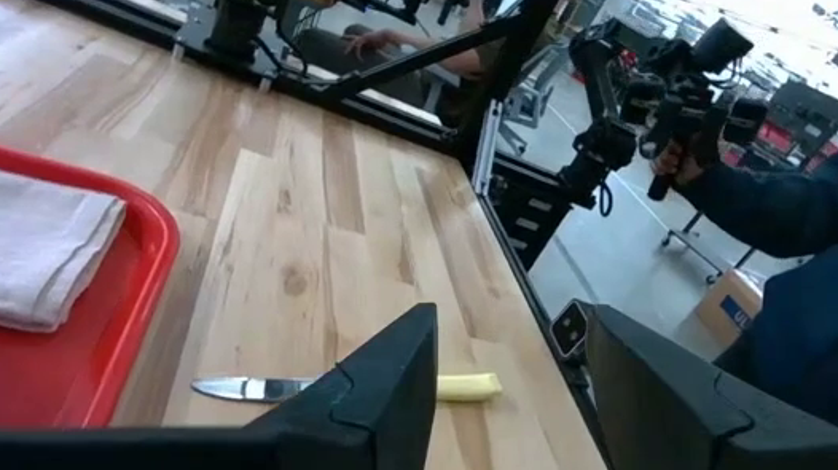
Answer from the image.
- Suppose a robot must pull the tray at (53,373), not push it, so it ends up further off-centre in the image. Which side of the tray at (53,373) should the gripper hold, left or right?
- Left
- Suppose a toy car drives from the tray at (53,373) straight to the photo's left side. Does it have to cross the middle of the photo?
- No
